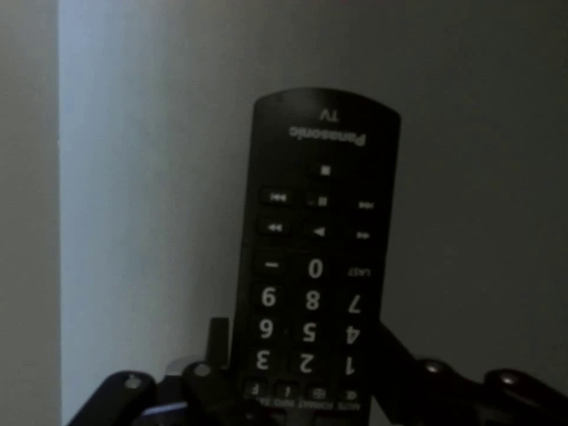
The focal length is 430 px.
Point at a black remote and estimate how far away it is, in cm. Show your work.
Position in the image: (312, 254)
Opposite edges: (240, 248), (384, 263)
Apparent size = sqrt((384 - 240)**2 + (263 - 248)**2) = 145 px
True size ~ 4.6 cm
Depth = focal length * true size / apparent size = 430 * 4.6 / 145 = 13.6 cm
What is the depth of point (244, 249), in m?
0.139
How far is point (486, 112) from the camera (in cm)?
20.0
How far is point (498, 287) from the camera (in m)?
0.210
